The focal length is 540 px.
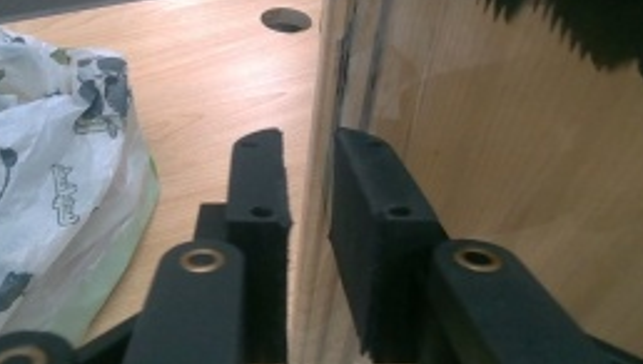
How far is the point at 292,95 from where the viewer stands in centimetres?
42.7

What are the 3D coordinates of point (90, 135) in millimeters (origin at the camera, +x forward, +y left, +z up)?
(261, 117, 23)

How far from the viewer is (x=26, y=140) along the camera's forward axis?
238 mm

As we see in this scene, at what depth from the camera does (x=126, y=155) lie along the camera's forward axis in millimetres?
276

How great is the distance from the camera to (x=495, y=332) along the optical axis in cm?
6.1

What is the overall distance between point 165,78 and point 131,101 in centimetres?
14.2

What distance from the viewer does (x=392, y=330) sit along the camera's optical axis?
0.084 meters

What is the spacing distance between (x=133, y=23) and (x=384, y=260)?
0.458 meters

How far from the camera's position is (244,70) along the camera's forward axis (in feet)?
1.447

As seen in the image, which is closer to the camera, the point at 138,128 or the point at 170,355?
the point at 170,355

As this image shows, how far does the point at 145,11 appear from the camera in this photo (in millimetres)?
487

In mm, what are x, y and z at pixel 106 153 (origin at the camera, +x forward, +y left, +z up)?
(261, 109, 14)

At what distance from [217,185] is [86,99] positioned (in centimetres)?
10.7

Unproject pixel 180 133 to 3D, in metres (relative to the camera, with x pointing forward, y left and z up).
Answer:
(0.376, 0.101, 0.035)

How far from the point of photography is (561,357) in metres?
0.058

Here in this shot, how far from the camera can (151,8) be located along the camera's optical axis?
491mm

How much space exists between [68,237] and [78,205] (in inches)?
0.67

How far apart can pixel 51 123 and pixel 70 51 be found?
89mm

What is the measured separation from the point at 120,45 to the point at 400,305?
1.394ft
